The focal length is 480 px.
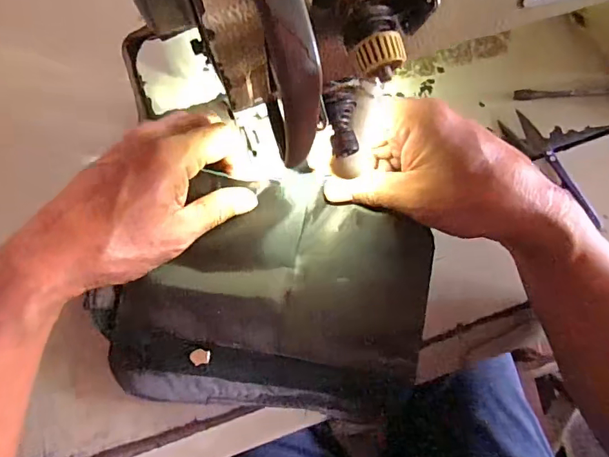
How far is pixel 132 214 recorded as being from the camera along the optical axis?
9.32 inches

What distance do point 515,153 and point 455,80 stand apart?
11.9 cm

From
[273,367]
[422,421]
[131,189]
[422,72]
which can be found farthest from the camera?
[422,421]

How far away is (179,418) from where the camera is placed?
1.068 feet

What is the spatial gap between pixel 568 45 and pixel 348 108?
0.24m

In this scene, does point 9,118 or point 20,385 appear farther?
point 9,118

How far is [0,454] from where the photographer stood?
0.26 meters

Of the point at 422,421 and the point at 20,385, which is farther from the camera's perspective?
the point at 422,421

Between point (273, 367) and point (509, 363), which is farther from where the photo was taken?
point (509, 363)

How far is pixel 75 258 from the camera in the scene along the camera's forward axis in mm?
232

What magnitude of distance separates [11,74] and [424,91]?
0.30 metres

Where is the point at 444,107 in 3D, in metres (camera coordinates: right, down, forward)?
(0.075, -0.065, 0.254)

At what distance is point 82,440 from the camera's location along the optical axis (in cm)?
32.1

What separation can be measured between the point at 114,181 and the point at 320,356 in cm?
16.1

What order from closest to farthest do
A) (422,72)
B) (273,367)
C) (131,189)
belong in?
(131,189), (273,367), (422,72)

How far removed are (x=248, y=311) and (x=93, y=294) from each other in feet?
0.32

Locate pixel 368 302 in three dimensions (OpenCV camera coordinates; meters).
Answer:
(0.040, 0.046, 0.307)

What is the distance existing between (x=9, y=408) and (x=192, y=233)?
0.417 ft

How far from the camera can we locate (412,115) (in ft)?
0.84

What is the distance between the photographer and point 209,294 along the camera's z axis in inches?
11.98

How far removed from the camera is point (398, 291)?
304 mm

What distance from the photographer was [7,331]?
0.23m

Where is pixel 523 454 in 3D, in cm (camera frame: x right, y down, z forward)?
(21.6, 22.1, 48.9)
